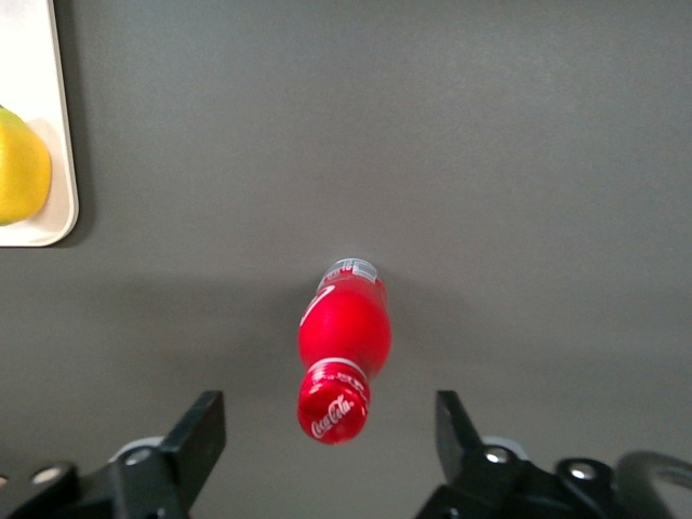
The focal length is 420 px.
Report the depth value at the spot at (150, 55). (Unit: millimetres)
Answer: 299 mm
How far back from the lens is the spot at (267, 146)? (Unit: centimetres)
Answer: 31 cm
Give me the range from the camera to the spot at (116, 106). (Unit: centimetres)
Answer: 31 cm
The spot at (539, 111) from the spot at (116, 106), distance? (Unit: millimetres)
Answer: 310 mm
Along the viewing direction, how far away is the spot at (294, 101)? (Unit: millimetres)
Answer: 303 mm
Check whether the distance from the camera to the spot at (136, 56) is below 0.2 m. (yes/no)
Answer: no
